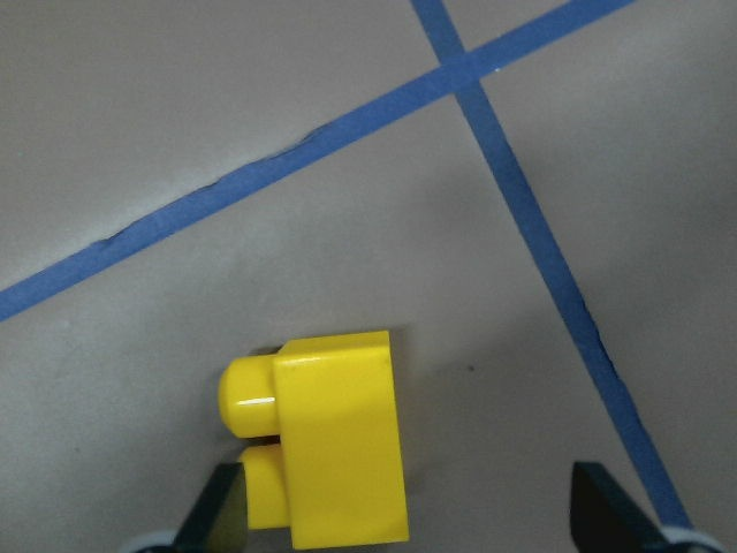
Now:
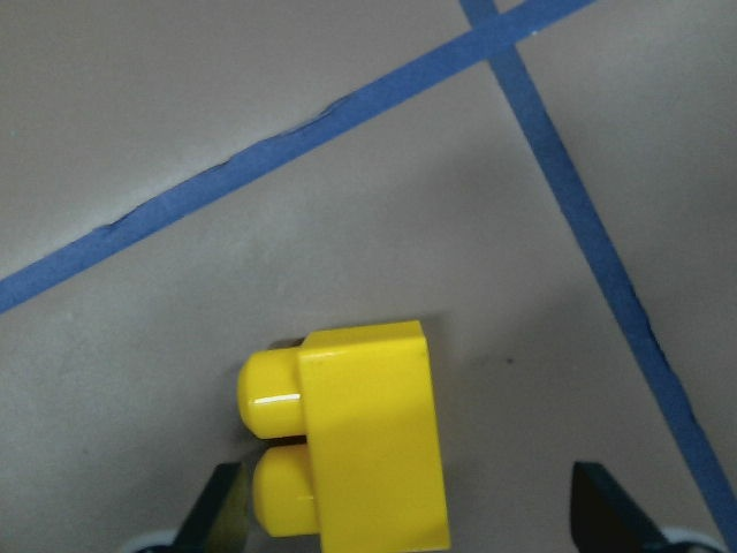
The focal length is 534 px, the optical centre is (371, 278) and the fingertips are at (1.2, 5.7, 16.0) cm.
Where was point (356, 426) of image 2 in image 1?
[325, 426]
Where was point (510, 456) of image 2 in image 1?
[471, 457]
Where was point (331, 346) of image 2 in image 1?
[304, 353]
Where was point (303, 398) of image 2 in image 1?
[277, 400]
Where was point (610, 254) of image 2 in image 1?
[564, 271]
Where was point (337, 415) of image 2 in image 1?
[308, 416]
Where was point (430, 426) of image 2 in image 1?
[392, 427]
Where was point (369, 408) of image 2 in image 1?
[337, 410]
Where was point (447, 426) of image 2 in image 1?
[412, 429]
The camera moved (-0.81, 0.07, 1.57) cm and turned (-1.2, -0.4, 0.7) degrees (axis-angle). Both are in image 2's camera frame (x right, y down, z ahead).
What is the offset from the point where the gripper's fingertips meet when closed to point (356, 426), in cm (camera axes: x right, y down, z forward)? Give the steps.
Match in image 1: (325, 426)
Lens distortion: small
Corrected for the turn = (325, 426) rotated by (1.2, 0.4, -0.7) degrees = (331, 414)
Shift in x = 331 - 356 = -25 px
Pixels from centre = 331 - 371 = -40 px
Depth = (focal length * move right - pixels from centre * move ahead) / shift = (534 * (-0.81) - (-40) * 1.57) / (-25) = (-432.54 - (-62.8)) / (-25) = -369.74 / (-25) = 14.8 cm
Right of the camera = (x - centre x) * depth / focal length = (356 - 371) * 14.8 / 534 = -0.4 cm
Down from the camera = (y - centre y) * depth / focal length = (426 - 278) * 14.8 / 534 = 4.1 cm
Offset = (right, down, depth) - fingertips = (-0.4, 4.1, 14.8) - (1.2, 5.7, 16.0) = (-1.6, -1.6, -1.2) cm
Between the fingers? no
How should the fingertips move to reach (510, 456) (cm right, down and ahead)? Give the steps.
Match in image 1: (471, 457)
Lens distortion: small
Corrected for the turn = (471, 457) rotated by (1.2, 0.4, -0.7) degrees = (476, 444)
Shift in x = 476 - 510 = -34 px
Pixels from centre = 476 - 371 = 105 px
Depth = (focal length * move right - pixels from centre * move ahead) / shift = (534 * (-0.81) - 105 * 1.57) / (-34) = (-432.54 - 164.85) / (-34) = -597.39 / (-34) = 17.6 cm
Right of the camera = (x - centre x) * depth / focal length = (510 - 371) * 17.6 / 534 = 4.6 cm
Down from the camera = (y - centre y) * depth / focal length = (456 - 278) * 17.6 / 534 = 5.9 cm
Offset = (right, down, depth) - fingertips = (4.6, 5.9, 17.6) - (1.2, 5.7, 16.0) = (3.4, 0.2, 1.6) cm
Between the fingers? no
